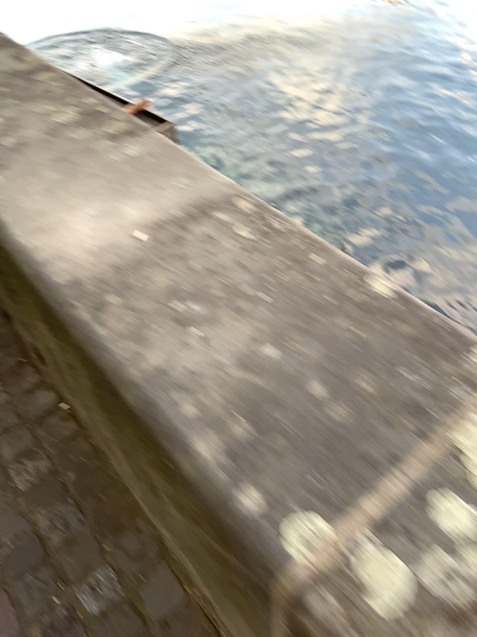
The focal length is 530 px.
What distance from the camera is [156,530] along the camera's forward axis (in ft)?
4.12

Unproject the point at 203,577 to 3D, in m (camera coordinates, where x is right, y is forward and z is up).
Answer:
(-0.07, 1.04, -0.51)

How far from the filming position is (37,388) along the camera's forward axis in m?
1.62

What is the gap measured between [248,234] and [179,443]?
423 millimetres

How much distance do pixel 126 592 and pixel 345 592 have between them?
818mm

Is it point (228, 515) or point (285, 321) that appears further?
point (285, 321)

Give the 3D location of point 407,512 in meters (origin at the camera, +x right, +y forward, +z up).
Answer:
(0.18, 0.58, -0.21)

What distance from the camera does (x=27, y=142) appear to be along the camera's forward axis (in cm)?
126

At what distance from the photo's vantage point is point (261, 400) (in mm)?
695

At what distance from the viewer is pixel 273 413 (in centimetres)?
68

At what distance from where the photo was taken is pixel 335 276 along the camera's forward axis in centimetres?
85

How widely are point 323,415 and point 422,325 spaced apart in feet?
0.70

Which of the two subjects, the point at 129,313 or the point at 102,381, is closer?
the point at 129,313

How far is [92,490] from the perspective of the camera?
4.50 feet

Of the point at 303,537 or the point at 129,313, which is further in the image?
the point at 129,313

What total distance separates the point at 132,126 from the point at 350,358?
0.84 metres

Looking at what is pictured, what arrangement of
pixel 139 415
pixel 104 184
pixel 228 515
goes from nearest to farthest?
1. pixel 228 515
2. pixel 139 415
3. pixel 104 184

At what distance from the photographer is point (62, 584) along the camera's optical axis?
3.97ft

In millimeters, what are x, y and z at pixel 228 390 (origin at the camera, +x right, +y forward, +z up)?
(-15, 708, -98)

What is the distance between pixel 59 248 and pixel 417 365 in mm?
636

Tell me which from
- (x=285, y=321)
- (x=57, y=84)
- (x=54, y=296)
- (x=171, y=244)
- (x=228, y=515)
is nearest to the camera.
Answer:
(x=228, y=515)

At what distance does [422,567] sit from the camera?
0.54 m

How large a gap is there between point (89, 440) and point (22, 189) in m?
0.71
